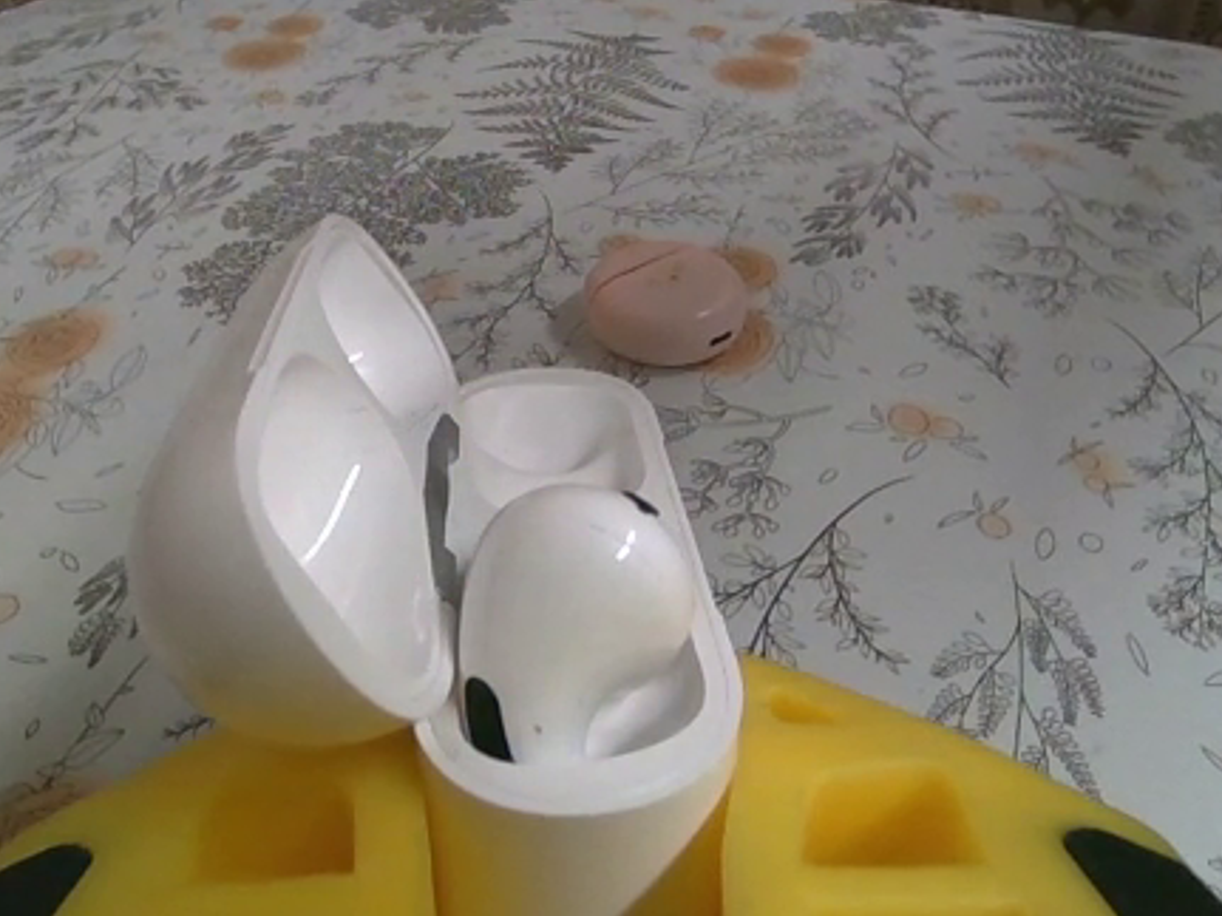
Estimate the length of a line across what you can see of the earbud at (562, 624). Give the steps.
Actual size ≈ 1.4 cm
Opposite edges: (463, 616), (689, 636)
Size in the image = √((689 − 463)² + (636 − 616)²) = 227 px
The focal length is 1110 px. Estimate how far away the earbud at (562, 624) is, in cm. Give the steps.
Depth = focal length × actual size ÷ size in the image = 1110 × 1.4 ÷ 227 = 6.8 cm
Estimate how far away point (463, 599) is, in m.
0.072
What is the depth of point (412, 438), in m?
0.092
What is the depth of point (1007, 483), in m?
0.286
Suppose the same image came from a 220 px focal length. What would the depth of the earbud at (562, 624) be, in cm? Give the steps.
Depth = focal length × actual size ÷ size in the image = 220 × 1.4 ÷ 227 = 1.4 cm
